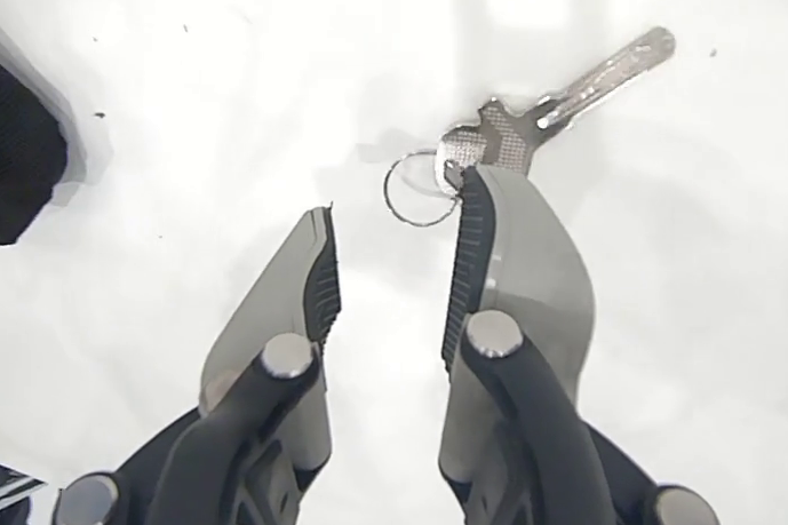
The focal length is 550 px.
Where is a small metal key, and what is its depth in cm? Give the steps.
Pixel: (507, 140)
Edge pixels: (438, 187), (656, 27)
Span in the image = √((656 − 438)² + (187 − 27)²) = 270 px
Real span ≈ 6.6 cm
Distance = focal length × real span / span in the image = 550 × 6.6 / 270 = 13.4 cm
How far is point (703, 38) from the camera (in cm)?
11.8
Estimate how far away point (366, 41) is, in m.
0.137
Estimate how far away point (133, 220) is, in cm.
18.5
